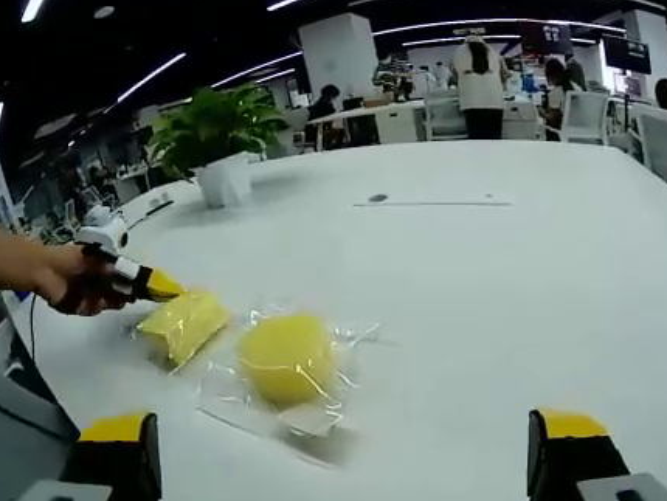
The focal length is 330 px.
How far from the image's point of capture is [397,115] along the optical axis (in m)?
2.921

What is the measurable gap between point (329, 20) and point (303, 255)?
217.14 inches

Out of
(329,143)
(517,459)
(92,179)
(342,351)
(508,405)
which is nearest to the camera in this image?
(517,459)

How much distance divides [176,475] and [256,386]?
4.16 inches

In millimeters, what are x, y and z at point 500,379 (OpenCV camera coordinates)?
(128, 97, 214)

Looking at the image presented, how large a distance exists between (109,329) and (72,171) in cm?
607.3

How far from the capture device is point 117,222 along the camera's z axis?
39.5 centimetres

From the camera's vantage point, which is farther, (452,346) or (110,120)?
(110,120)

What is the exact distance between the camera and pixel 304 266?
17.66 inches

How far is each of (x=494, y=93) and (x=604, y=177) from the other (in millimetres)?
2021

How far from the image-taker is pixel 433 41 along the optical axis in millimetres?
5101

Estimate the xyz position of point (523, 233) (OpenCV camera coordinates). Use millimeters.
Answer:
(260, -27, 396)

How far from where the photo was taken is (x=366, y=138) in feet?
12.619

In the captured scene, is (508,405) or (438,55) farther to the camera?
(438,55)

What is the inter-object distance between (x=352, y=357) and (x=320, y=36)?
18.792ft

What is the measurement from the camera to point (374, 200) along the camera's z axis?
0.623 meters

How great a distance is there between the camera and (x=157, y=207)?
114.9 cm

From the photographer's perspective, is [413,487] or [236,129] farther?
[236,129]

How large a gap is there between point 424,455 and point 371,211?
0.449m

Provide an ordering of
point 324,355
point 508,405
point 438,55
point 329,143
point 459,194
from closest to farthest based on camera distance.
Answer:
point 508,405 < point 324,355 < point 459,194 < point 329,143 < point 438,55

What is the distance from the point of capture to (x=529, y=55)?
222.5 cm

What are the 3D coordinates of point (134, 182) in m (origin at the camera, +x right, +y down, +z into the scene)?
(-3.608, -1.294, 5.070)

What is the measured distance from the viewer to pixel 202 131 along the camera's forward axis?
0.715m
